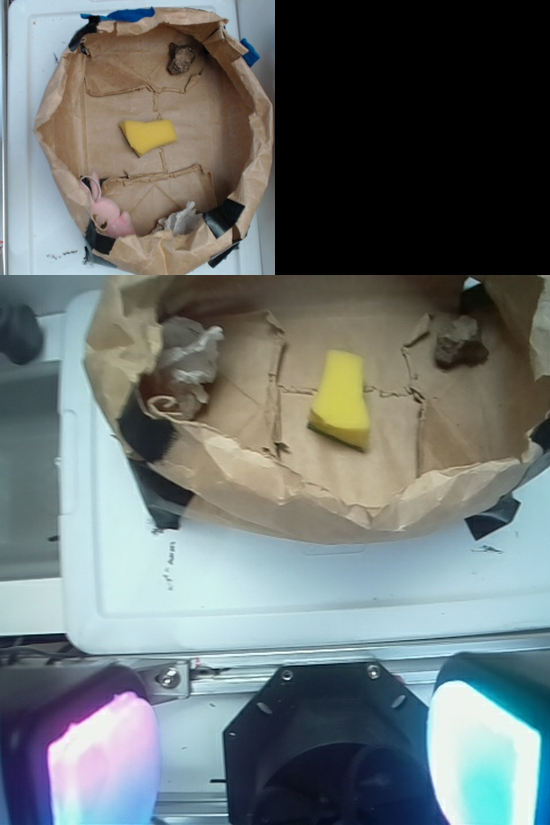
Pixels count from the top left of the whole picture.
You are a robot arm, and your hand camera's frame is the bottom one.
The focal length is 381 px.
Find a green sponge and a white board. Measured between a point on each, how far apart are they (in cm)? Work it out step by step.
Green sponge: pixel (341, 398), depth ≈ 25.6 cm
White board: pixel (333, 584), depth ≈ 27.7 cm
Offset across the image ≈ 12.8 cm
Depth offset = 27.7 − 25.6 = 2.1 cm
Straight-line distance = √(offset across the image² + depth offset²) = √(12.8² + 2.1²) = 13.0 cm
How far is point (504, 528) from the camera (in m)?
0.276
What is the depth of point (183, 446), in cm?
16.5
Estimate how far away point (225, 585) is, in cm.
28.0
